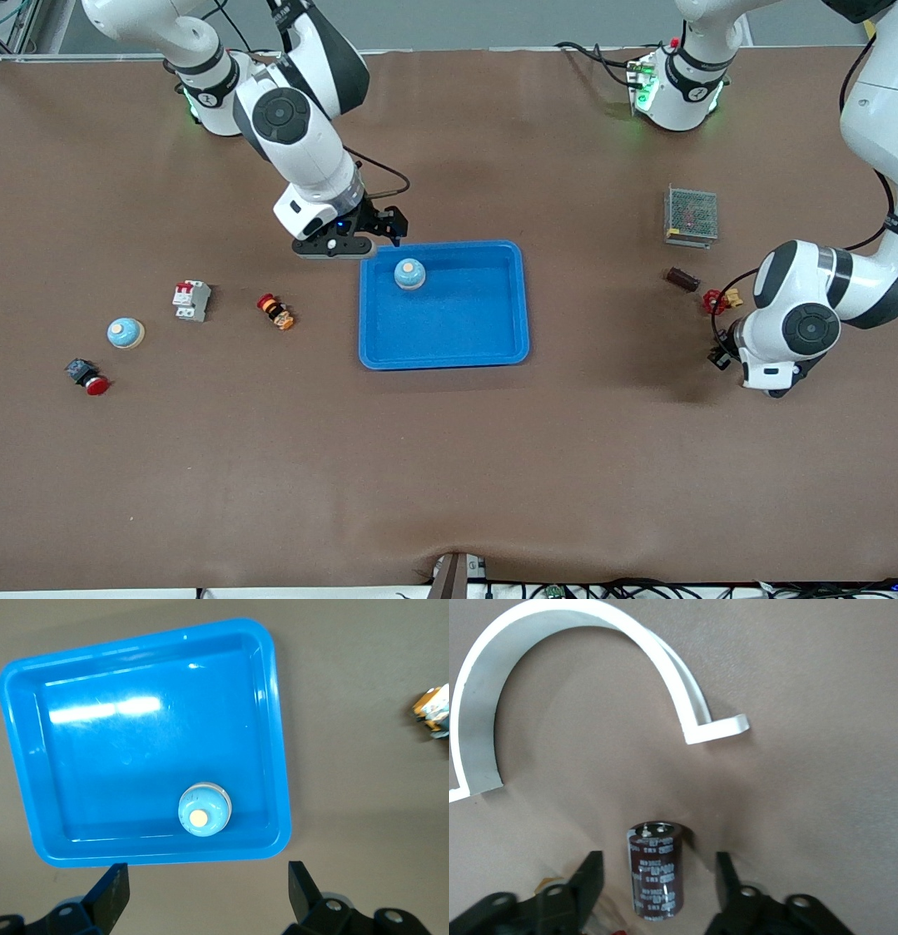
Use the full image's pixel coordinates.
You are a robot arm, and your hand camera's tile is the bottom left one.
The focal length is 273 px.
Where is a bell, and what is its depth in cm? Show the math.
Pixel: (203, 810)
Opposite edges: (205, 782), (205, 836)
Apparent size = 836 - 782 = 54 px
Real size ≈ 6.3 cm
Depth = focal length · real size / apparent size = 273 · 6.3 / 54 = 31.8 cm
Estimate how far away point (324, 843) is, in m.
0.331
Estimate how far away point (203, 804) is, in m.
0.305
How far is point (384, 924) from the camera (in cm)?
9.2
